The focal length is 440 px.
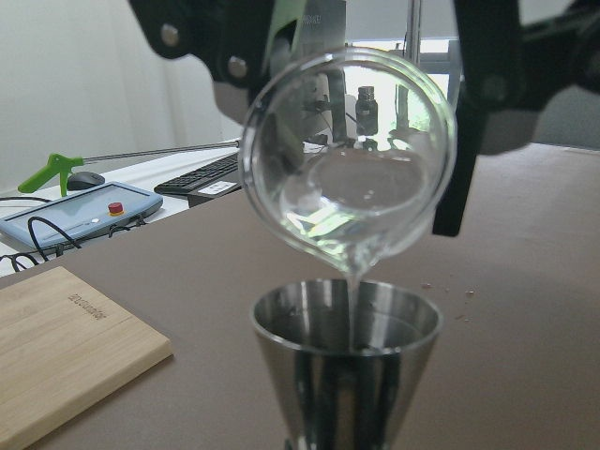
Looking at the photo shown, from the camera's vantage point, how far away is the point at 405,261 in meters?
0.560

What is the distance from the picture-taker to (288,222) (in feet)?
0.354

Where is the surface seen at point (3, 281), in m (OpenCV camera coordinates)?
(-0.374, 0.068, 0.546)

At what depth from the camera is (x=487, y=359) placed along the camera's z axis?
39.2cm

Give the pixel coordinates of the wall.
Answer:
[76,83]

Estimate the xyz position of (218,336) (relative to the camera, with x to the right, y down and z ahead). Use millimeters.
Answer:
(-82, 109, 437)

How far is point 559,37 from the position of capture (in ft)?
0.280

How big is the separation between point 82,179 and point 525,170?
107.4cm

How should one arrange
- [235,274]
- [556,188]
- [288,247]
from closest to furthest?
[235,274] → [288,247] → [556,188]

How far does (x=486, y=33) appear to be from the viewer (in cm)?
8.4

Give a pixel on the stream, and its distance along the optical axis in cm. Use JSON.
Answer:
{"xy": [352, 287], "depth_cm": 12.4}

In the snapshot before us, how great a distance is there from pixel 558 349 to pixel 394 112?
390 mm

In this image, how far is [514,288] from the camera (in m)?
0.494

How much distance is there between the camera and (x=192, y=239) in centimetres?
64.5

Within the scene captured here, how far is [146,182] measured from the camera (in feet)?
4.007

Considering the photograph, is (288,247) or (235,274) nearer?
(235,274)

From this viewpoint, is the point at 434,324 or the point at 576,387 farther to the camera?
the point at 576,387

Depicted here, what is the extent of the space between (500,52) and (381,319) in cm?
7.5

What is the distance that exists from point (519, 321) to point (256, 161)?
16.44 inches

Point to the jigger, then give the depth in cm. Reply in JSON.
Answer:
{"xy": [346, 366], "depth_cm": 8.8}

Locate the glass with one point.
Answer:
[346,158]
